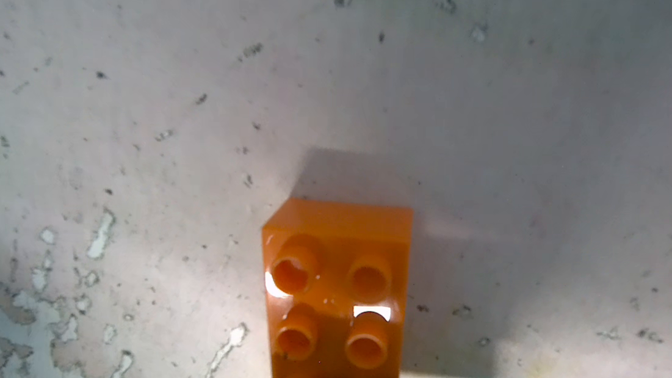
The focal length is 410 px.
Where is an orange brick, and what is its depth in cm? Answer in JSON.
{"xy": [333, 248], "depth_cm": 8.5}
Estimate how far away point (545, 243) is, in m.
0.10
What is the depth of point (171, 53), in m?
0.10
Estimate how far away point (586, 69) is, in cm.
9.0
